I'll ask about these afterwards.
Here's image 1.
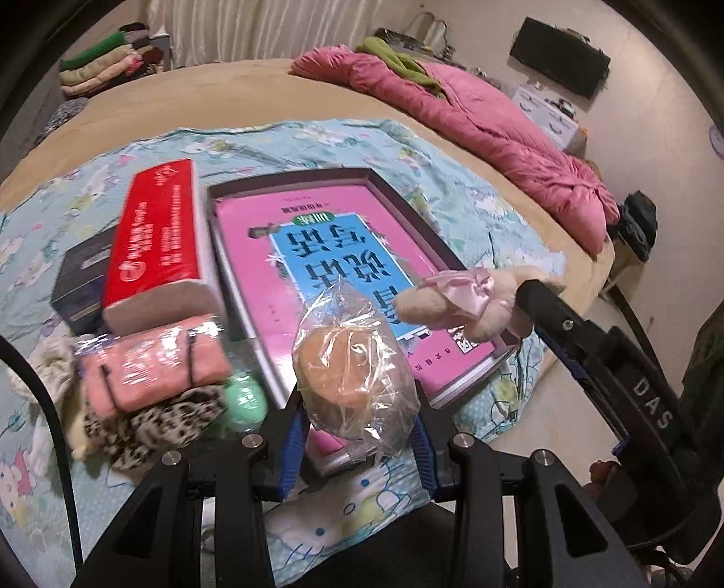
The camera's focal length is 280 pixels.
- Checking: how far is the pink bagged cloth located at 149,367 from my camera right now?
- 12.0 centimeters, roughly.
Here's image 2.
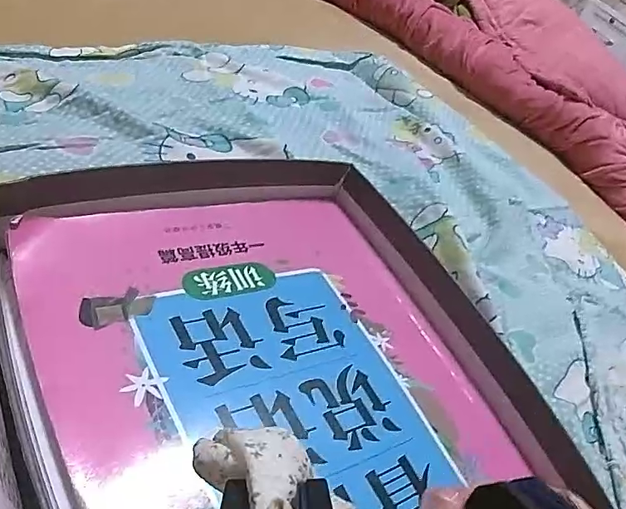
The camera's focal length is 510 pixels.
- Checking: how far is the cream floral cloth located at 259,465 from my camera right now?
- About 11.3 centimeters from the camera.
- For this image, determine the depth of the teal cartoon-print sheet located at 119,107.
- Roughly 35.8 centimeters from the viewpoint.
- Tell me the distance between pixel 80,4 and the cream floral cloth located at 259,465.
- Just about 62.1 centimeters.
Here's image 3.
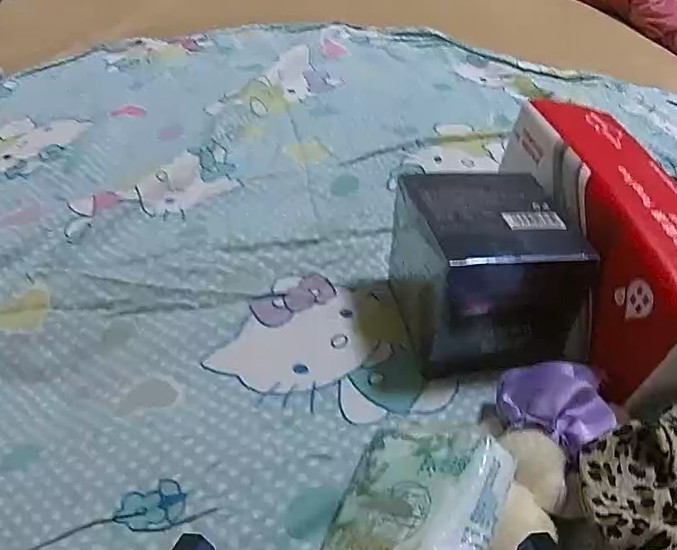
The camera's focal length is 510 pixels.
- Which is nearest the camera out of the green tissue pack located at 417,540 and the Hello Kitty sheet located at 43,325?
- The green tissue pack is closer.
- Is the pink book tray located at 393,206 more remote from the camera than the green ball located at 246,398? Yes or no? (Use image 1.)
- yes
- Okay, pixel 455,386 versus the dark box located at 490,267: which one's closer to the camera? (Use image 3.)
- The dark box located at 490,267 is closest.
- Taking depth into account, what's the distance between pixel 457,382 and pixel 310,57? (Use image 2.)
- I get 44.2 centimeters.
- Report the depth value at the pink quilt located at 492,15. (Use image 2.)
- Looks like 86.8 centimeters.
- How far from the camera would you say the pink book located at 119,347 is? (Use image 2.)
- The pink book located at 119,347 sits about 20.4 centimeters away.
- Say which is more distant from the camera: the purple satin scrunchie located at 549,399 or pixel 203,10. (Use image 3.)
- That would be pixel 203,10.
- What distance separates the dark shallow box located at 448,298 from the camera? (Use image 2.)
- I'd say 28.5 centimeters.
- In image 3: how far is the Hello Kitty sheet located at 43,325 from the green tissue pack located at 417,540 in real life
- Looks like 20.9 centimeters.
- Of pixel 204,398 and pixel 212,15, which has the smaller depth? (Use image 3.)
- Pixel 204,398 is closer to the camera.
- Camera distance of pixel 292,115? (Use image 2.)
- That's 44.7 centimeters.
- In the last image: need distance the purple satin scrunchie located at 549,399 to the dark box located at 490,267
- roughly 5.8 centimeters
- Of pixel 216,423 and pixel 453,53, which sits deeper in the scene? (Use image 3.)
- I'd go with pixel 453,53.
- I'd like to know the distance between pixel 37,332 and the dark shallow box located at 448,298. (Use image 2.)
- I'd say 21.5 centimeters.
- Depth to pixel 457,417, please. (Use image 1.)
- Its depth is about 22.2 centimeters.
